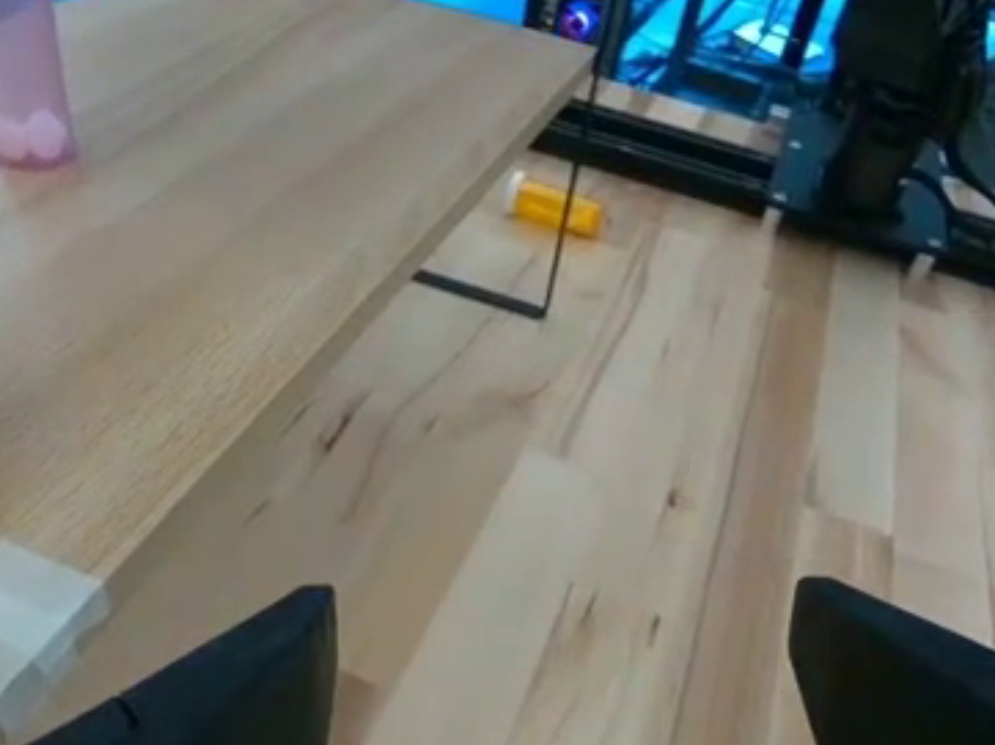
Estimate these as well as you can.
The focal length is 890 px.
<question>In your own frame, how far and which ways do you need to move to touch the slim pink bottle at 20,75?</question>
<answer>0.134 m to the left, 0.073 m up, 0.161 m forward</answer>
